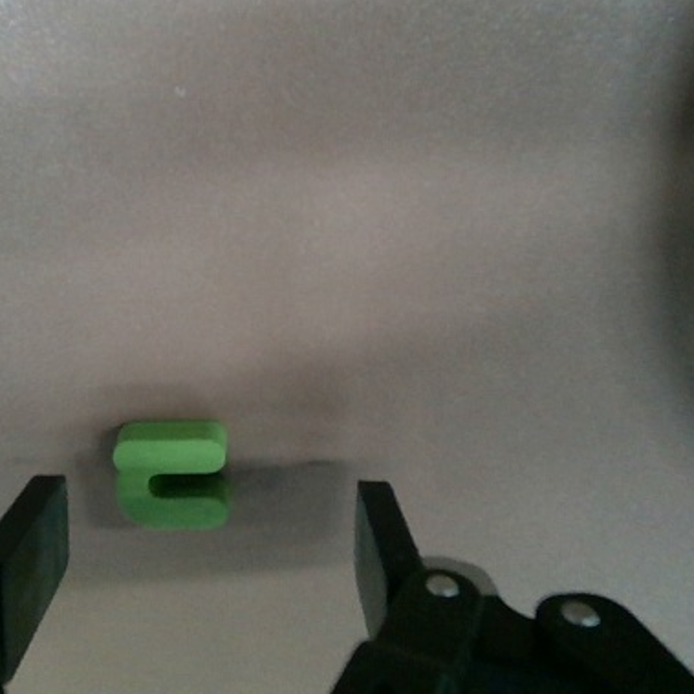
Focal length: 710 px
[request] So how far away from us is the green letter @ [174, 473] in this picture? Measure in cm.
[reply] Around 15.7cm.
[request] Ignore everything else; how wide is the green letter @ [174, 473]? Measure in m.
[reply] 0.024m, roughly.
